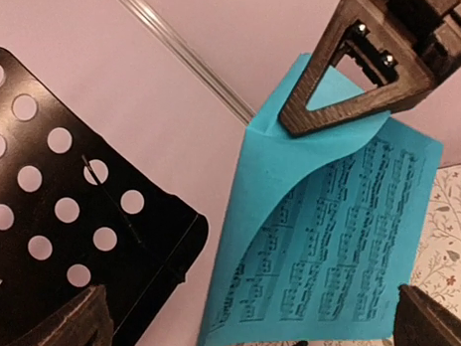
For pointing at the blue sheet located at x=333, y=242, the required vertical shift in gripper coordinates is down.
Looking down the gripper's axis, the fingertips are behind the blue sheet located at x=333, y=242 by 10.7 centimeters.
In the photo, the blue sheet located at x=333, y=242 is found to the right of the gripper.
